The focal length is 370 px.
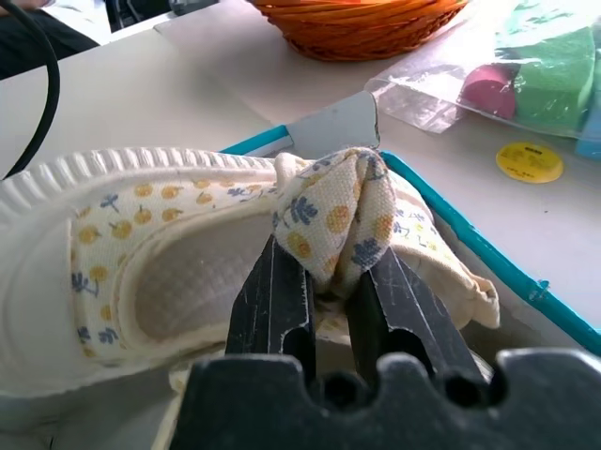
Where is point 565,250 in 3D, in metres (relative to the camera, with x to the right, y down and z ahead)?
(0.158, 0.015, 0.214)

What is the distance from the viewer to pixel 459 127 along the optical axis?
29.9cm

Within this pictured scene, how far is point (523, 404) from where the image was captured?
0.176ft

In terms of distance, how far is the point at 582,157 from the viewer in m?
0.262

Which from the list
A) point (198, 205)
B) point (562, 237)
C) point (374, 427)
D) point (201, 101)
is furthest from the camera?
point (201, 101)

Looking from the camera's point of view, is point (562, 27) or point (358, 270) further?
point (562, 27)

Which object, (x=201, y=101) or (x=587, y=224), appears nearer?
(x=587, y=224)

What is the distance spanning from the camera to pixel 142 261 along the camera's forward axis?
0.385ft

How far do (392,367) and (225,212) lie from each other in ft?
0.249

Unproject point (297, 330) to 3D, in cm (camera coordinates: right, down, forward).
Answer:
(0.0, 1.8, 6.2)

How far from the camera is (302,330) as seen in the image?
0.204ft

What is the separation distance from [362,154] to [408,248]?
0.049m

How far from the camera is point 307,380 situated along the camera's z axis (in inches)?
2.44

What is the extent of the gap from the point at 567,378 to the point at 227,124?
1.088 feet

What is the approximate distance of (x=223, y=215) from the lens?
4.71 inches

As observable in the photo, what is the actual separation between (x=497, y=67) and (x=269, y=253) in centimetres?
26.0

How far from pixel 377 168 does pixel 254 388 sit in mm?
45

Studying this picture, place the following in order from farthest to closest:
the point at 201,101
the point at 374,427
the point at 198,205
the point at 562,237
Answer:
1. the point at 201,101
2. the point at 562,237
3. the point at 198,205
4. the point at 374,427

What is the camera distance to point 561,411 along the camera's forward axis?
5.3 cm

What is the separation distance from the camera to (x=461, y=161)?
0.271m

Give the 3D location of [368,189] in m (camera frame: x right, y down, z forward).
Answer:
(0.014, -0.007, 0.072)

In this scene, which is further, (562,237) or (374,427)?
(562,237)

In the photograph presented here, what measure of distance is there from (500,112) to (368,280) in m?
0.243
